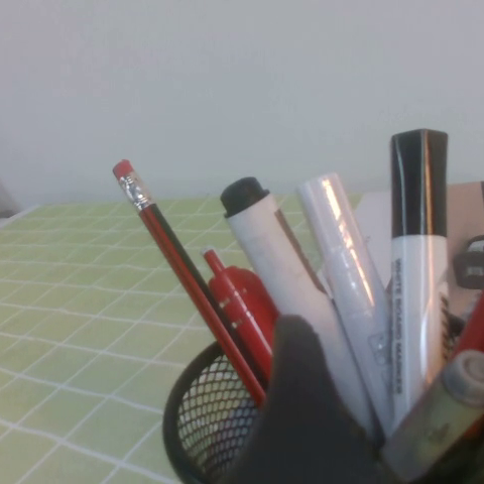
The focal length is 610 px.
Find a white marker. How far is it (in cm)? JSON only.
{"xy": [260, 227], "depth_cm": 18.6}
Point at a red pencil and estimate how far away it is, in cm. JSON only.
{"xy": [165, 239], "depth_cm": 19.9}
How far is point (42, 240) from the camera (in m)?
0.722
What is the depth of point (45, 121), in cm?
80.8
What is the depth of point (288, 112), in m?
0.590
